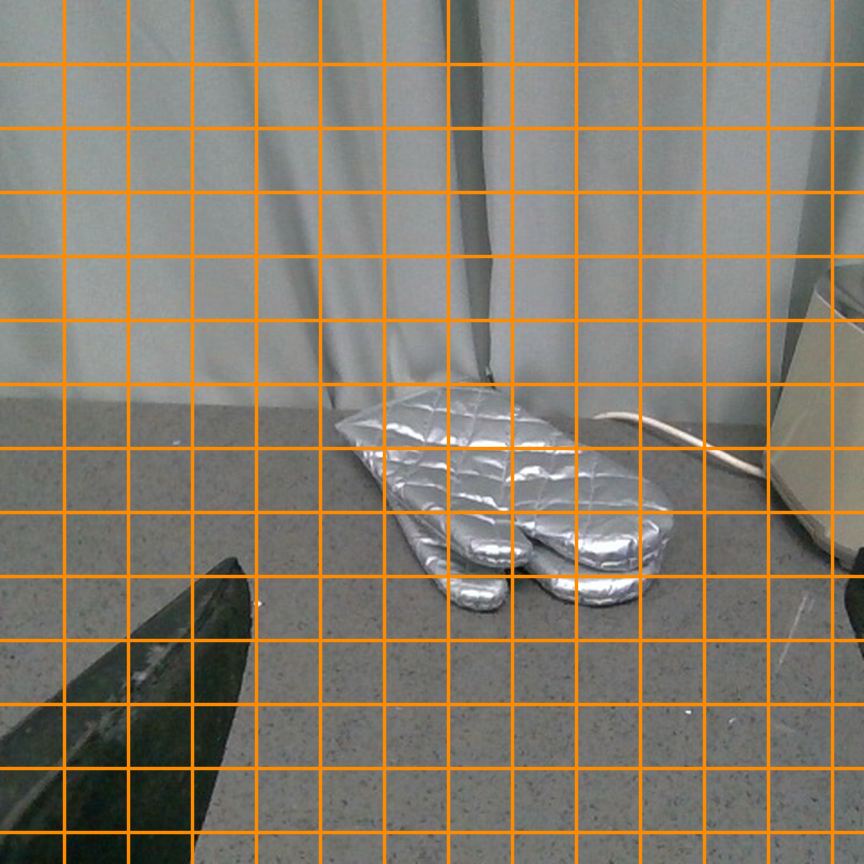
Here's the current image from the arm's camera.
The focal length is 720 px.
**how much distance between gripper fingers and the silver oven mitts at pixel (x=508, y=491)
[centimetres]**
~43.1cm

